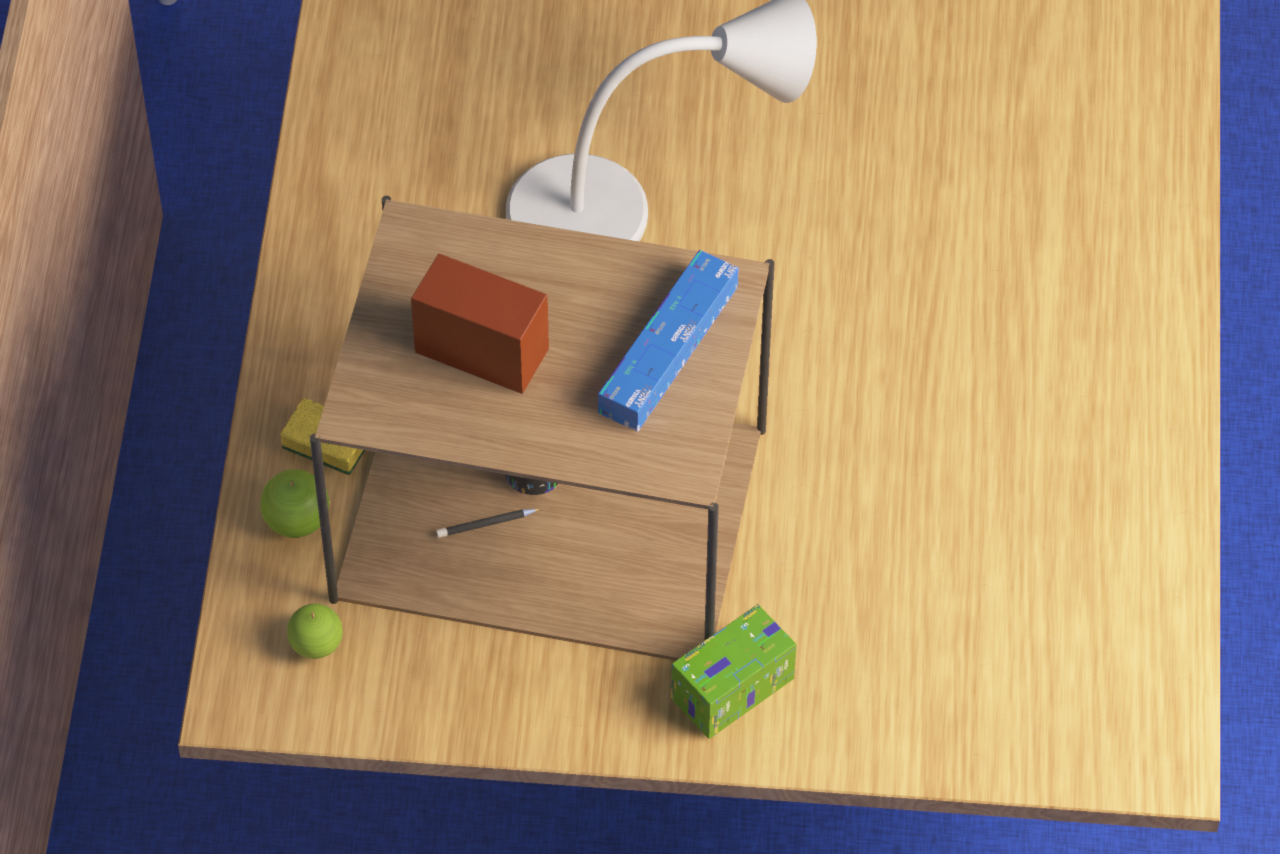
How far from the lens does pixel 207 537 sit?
5.216 meters

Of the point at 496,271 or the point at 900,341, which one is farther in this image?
the point at 900,341

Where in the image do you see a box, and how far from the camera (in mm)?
(668, 340), 4140 mm

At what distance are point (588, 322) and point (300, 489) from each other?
40.7 centimetres

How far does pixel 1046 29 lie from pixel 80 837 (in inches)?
61.08

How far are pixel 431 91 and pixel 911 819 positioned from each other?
42.79 inches

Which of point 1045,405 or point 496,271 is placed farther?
point 1045,405

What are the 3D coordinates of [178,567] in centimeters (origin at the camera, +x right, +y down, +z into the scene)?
(-59.9, 18.2, 519.0)

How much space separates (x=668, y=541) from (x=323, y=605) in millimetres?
391

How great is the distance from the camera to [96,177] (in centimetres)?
498.6

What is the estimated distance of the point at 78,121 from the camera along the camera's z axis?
4.842m

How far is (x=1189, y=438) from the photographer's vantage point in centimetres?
450.4

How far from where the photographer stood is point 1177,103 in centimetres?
477.1

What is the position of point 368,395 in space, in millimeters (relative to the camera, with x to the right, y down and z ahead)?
(-281, -33, 4146)

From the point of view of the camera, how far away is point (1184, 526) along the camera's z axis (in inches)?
174.74

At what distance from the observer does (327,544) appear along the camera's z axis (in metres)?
4.278

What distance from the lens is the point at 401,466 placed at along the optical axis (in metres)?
4.471

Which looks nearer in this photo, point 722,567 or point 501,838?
point 722,567
